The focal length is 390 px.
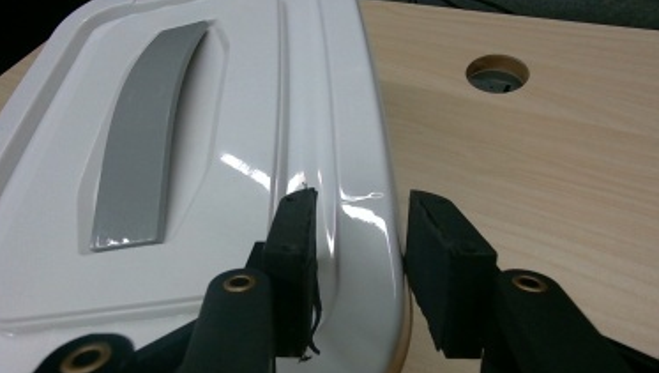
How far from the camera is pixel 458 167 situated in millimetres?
276

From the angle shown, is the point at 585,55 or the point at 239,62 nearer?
the point at 239,62

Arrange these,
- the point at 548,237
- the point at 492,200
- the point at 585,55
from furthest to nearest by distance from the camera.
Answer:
the point at 585,55 > the point at 492,200 > the point at 548,237

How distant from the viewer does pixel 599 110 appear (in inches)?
11.08

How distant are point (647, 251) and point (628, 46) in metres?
0.189

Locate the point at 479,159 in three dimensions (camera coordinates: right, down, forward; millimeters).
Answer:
(108, -19, 276)

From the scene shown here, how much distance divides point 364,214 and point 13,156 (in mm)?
196

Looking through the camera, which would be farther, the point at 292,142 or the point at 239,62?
the point at 239,62

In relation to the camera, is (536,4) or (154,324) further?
(536,4)

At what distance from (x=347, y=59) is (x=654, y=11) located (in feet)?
5.177

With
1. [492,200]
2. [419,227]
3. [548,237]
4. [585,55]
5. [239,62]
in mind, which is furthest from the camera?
[585,55]

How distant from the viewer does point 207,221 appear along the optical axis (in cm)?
15.3

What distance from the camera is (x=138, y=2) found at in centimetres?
26.2

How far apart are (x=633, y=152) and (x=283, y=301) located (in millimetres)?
284

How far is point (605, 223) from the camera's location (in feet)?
0.762

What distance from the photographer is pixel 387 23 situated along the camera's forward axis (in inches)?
15.46

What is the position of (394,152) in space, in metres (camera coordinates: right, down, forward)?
(0.050, -0.025, 0.294)

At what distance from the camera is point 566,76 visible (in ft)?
1.008

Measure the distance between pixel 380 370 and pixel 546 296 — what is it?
43 millimetres

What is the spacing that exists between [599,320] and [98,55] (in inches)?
13.15

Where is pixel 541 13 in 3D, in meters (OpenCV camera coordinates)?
(0.739, -0.603, 1.343)

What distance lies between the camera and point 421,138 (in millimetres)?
297

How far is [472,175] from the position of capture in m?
0.269
